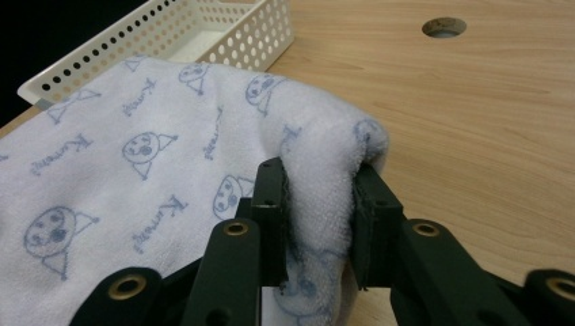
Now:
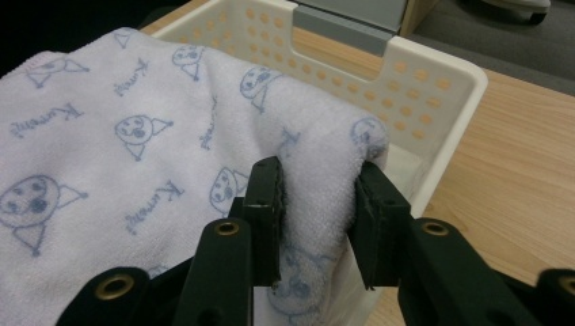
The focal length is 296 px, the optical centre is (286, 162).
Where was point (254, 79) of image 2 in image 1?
moved
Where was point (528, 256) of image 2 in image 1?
[337, 62]
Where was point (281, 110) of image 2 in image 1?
moved
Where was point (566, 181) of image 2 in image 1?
[370, 31]
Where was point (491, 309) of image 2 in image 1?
on the gripper
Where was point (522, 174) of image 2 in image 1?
[348, 33]
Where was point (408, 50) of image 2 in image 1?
out of view
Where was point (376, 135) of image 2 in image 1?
moved
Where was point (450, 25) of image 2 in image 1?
out of view
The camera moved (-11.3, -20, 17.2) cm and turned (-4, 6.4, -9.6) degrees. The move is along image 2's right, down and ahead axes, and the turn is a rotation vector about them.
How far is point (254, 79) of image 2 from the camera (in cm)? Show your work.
Same point in image 1: it moved, so can't triangulate
Depth by eye ≈ 12.0 cm
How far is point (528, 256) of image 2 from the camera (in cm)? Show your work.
Same point in image 1: (337, 62)
Lens distortion: small
With the camera's turn undone = (337, 62) rotated by (4, -6.4, 9.6) degrees = (322, 48)
Shift in y = 48 − 256 = -208 px
Pixels from centre = 48 − 162 = -114 px
Depth = (focal length × move down − pixels from centre × move ahead) ÷ shift = (296 × (-20) − (-114) × 17.2) ÷ (-208) = (-5920 − (-1960.8)) ÷ (-208) = -3959.2 ÷ (-208) = 19.0 cm
